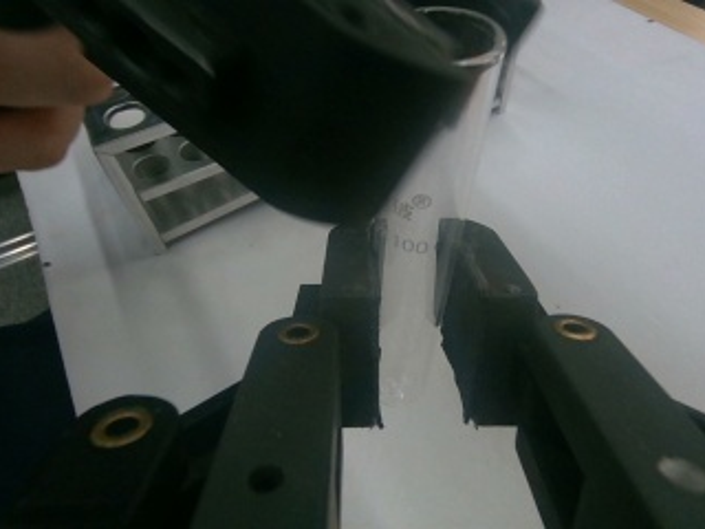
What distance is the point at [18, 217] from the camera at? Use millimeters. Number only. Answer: 1269
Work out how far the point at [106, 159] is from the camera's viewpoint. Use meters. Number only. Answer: 0.21
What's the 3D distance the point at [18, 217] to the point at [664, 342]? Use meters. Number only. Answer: 1.47
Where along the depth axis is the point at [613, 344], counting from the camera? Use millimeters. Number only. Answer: 68
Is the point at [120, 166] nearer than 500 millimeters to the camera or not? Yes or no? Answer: yes
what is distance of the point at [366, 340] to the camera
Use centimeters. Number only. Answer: 8
